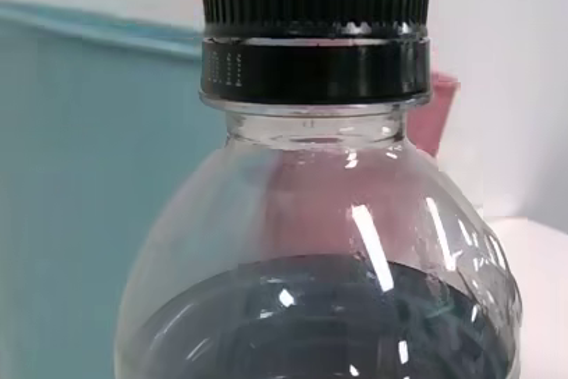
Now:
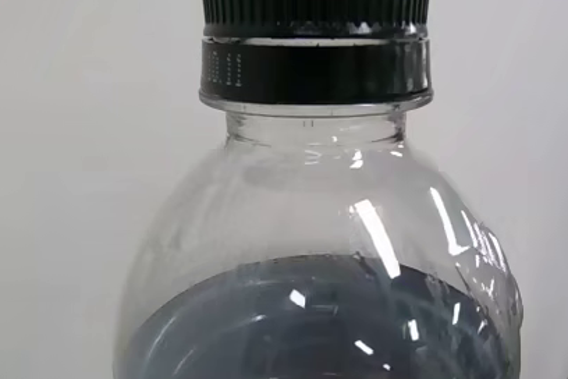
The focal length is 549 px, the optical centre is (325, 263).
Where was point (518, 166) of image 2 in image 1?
out of view
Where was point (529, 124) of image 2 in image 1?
out of view
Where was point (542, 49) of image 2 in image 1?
out of view
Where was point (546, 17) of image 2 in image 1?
out of view
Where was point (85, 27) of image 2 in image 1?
out of view
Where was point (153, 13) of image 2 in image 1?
out of view
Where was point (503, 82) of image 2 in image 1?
out of view
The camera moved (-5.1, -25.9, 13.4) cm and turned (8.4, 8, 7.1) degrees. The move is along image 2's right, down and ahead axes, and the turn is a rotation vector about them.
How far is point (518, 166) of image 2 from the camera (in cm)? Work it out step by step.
Match in image 1: out of view, so can't triangulate
Estimated depth ~ 62.4 cm
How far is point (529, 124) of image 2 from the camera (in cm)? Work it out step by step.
Match in image 1: out of view, so can't triangulate
Estimated depth ~ 61.9 cm
